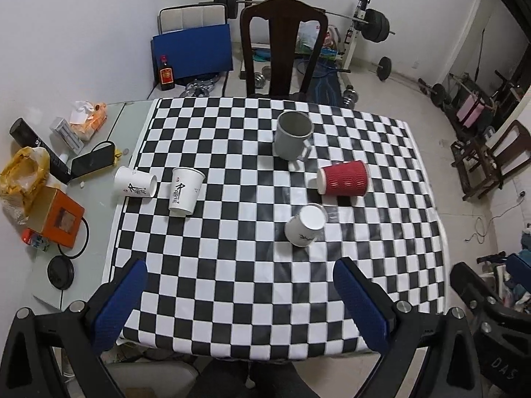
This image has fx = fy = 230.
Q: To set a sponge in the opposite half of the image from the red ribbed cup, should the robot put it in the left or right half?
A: Left.
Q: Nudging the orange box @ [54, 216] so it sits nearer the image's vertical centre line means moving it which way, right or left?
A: Right.
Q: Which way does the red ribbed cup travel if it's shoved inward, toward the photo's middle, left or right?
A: Left.
